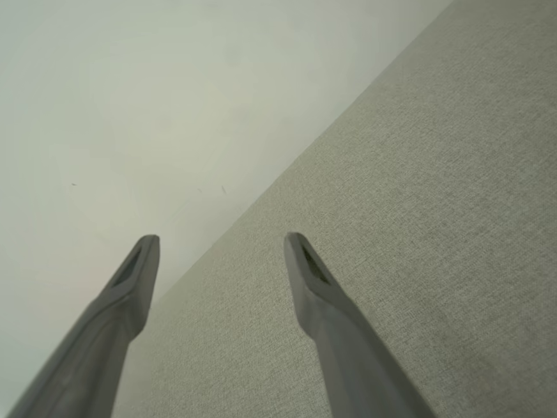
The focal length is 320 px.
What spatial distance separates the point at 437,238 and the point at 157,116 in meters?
0.52

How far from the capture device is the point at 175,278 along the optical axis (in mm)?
738

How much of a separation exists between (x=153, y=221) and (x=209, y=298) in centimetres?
35.3

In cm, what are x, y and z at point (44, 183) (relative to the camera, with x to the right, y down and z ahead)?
(-48.1, -5.4, 58.0)

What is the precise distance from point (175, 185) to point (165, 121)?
0.13 m

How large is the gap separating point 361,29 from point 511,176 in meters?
0.46

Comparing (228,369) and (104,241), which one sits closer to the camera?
(228,369)

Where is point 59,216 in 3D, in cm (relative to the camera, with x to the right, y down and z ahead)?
(-47.4, 1.6, 61.7)

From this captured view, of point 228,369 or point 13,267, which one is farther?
point 13,267

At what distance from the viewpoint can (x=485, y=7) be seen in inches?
13.57

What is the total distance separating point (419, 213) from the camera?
0.23 metres

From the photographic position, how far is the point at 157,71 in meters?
0.53

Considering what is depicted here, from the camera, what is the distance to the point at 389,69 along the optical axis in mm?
422

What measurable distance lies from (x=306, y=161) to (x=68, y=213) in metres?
0.53

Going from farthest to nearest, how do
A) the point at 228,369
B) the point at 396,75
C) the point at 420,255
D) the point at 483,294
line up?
the point at 396,75 → the point at 228,369 → the point at 420,255 → the point at 483,294

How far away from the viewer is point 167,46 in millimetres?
516

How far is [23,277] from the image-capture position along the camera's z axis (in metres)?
0.67

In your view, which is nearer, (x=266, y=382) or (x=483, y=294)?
(x=483, y=294)

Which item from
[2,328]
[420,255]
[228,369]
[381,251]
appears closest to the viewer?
[420,255]

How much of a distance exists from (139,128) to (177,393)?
0.46 m

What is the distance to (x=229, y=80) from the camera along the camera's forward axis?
56.0 cm

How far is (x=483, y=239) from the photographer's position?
194mm

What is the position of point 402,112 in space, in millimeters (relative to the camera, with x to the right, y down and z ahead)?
(119, -93, 324)
